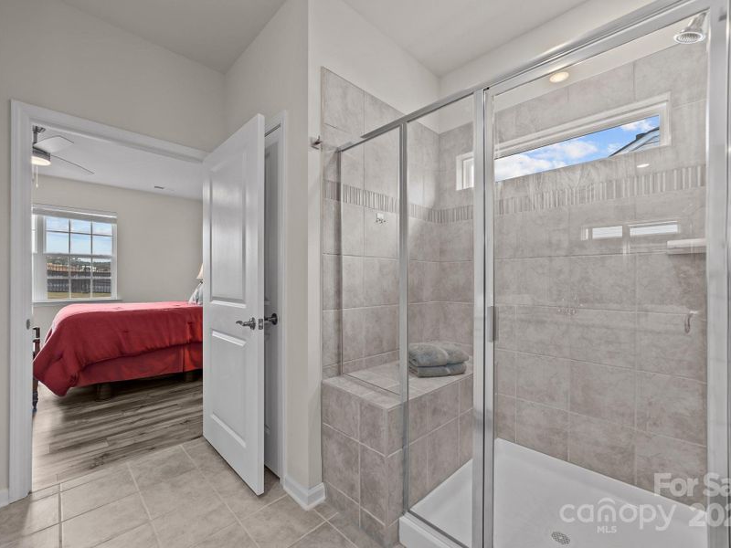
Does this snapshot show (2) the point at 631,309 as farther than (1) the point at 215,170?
No

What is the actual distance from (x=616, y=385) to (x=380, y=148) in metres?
1.48

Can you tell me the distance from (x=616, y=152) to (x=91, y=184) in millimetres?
6538

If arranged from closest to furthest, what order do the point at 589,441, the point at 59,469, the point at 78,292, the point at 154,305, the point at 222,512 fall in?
the point at 589,441 → the point at 222,512 → the point at 59,469 → the point at 154,305 → the point at 78,292

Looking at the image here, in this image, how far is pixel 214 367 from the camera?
2393 millimetres

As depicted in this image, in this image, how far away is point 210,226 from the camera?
244cm

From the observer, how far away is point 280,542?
1563mm

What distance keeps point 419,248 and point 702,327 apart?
1024 millimetres

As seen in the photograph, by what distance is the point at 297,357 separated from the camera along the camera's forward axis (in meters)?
1.89

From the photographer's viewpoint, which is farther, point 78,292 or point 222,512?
point 78,292

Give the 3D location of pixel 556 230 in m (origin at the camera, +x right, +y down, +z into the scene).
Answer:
(0.76, -0.17, 1.36)

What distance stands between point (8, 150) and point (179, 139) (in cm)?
87

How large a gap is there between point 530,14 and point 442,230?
61.3 inches

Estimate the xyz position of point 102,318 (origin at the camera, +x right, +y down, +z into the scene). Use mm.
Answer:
(-2526, 427, 3442)

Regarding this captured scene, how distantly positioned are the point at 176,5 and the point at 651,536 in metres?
3.31

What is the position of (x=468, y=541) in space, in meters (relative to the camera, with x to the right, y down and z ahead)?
(0.41, 1.07, 1.39)

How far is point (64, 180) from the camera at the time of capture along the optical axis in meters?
5.16

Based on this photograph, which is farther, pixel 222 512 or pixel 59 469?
pixel 59 469

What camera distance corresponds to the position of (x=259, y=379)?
184 cm

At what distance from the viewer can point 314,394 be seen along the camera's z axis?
6.07 ft

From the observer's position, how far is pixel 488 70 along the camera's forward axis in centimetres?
241

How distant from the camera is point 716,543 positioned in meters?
0.85

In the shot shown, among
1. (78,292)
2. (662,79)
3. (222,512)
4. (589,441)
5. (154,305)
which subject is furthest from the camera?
(78,292)
